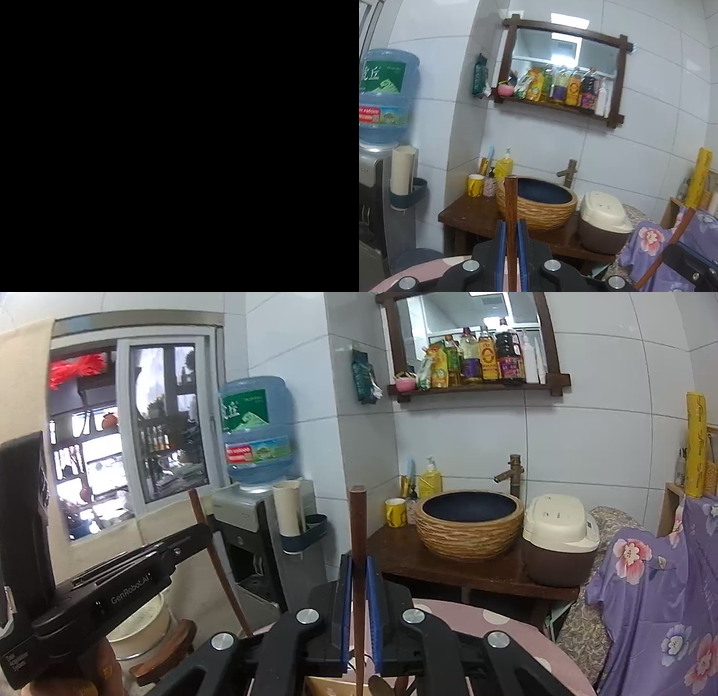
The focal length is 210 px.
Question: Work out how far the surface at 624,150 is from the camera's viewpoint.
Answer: 117.9 centimeters

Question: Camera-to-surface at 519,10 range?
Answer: 113.5 centimeters

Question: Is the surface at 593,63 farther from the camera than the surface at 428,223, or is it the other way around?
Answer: the surface at 593,63

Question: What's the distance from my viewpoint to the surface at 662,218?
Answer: 118.3 centimeters

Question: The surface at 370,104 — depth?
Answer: 57.5 centimeters

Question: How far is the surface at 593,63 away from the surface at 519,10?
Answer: 58.2 centimeters

